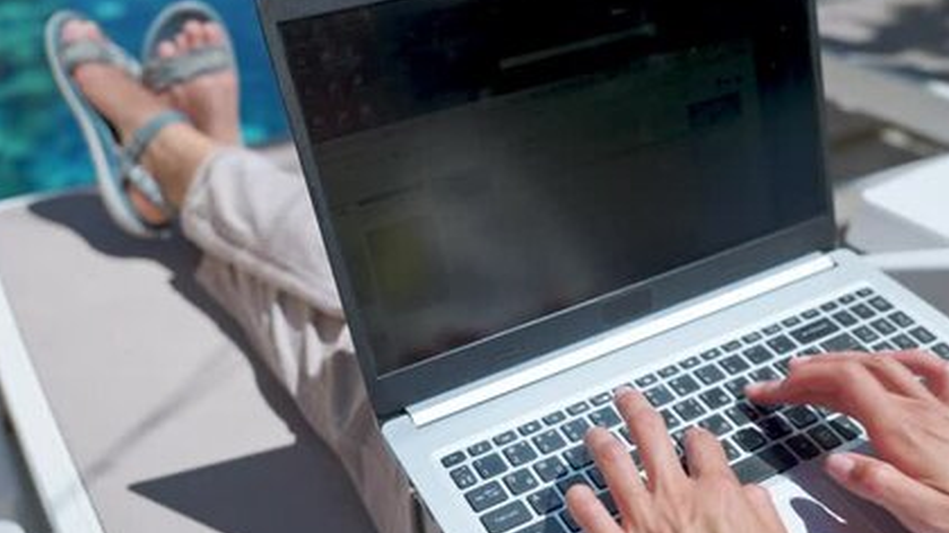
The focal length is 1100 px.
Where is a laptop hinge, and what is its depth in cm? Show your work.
Pixel: (613, 339)
Edge pixels: (410, 416), (830, 258)
Size in the image = sqrt((830 - 410)^2 + (416 - 258)^2) = 449 px
Actual size ≈ 27.0 cm
Depth = focal length * actual size / size in the image = 1100 * 27.0 / 449 = 66.1 cm
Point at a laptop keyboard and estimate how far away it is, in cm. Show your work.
Pixel: (681, 398)
Edge pixels: (477, 516), (920, 326)
Size in the image = sqrt((920 - 477)^2 + (516 - 326)^2) = 482 px
Actual size ≈ 27.4 cm
Depth = focal length * actual size / size in the image = 1100 * 27.4 / 482 = 62.5 cm
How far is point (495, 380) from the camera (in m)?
0.646
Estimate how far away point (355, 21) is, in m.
0.563
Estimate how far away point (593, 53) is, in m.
0.631
